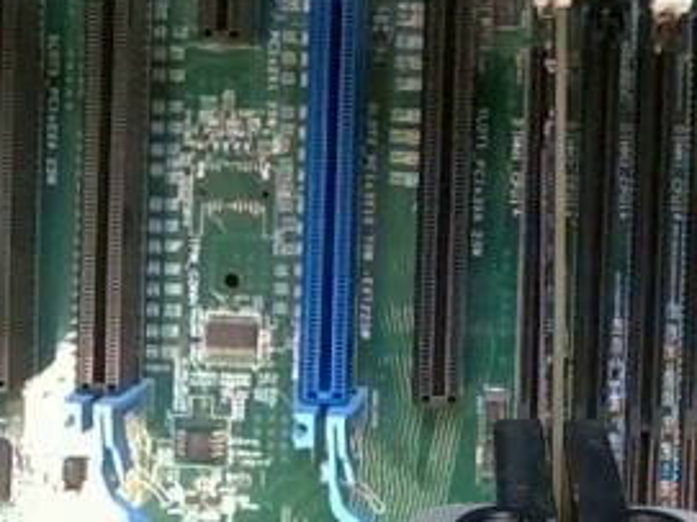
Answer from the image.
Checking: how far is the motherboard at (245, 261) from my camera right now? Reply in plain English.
The z-distance from the camera to the motherboard at (245, 261) is 19.6 centimetres.
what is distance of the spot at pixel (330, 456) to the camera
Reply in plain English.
The spot at pixel (330, 456) appears at a camera distance of 18.4 centimetres.
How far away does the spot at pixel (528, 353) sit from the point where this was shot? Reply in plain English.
The distance from the camera to the spot at pixel (528, 353) is 19.0 centimetres.
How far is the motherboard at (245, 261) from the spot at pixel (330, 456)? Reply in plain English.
The distance of the motherboard at (245, 261) from the spot at pixel (330, 456) is about 4.0 centimetres.
